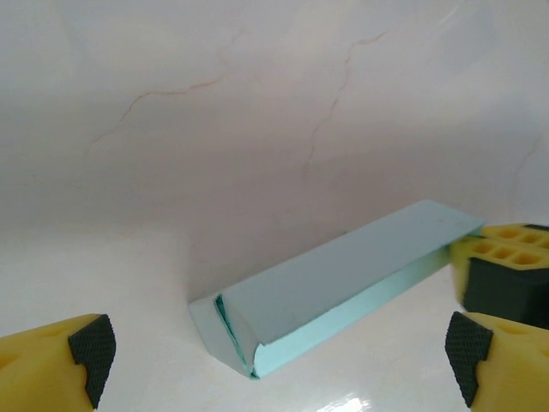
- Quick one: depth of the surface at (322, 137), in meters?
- 0.328 meters
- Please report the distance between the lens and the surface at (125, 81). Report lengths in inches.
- 10.7 inches
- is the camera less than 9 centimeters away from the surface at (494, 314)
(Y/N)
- N
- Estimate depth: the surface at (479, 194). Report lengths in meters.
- 0.391 meters
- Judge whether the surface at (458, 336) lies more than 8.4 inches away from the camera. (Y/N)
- N
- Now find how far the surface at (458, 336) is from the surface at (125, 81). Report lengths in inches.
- 11.2 inches
